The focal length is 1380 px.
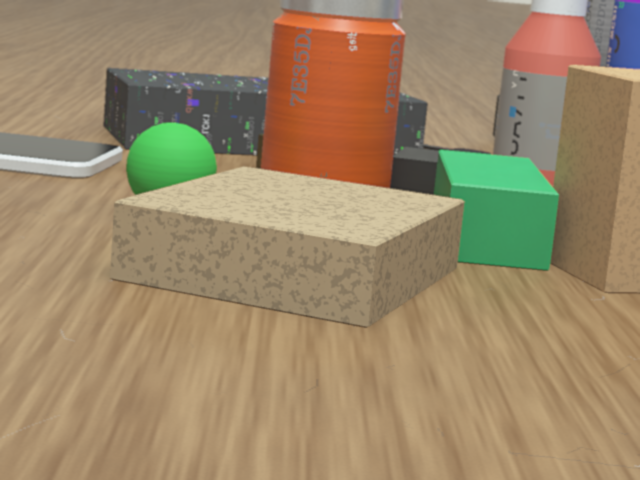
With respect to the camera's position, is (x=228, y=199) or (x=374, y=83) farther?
(x=374, y=83)

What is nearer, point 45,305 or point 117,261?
point 45,305

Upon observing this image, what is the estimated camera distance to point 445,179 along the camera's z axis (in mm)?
593

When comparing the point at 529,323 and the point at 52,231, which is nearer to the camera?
the point at 529,323

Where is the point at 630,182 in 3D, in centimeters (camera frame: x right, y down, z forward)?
(11.8, -2.2, 52.5)

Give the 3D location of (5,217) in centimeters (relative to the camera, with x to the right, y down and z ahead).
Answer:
(-13.0, -0.9, 57.1)

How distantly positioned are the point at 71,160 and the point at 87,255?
168mm

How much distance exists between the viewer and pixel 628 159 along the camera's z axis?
0.523m

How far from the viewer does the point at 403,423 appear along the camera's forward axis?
0.362 m

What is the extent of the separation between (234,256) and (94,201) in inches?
6.90

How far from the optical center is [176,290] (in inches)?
18.67

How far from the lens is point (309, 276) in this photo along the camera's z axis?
45.5cm

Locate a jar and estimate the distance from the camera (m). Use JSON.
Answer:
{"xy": [334, 90], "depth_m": 0.621}

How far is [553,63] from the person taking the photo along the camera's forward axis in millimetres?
733

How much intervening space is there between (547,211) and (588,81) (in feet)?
0.178

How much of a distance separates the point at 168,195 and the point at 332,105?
148 millimetres

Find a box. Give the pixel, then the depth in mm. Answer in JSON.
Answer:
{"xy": [500, 209], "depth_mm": 558}

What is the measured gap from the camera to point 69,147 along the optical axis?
28.16 inches

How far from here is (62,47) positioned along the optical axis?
1.409 metres
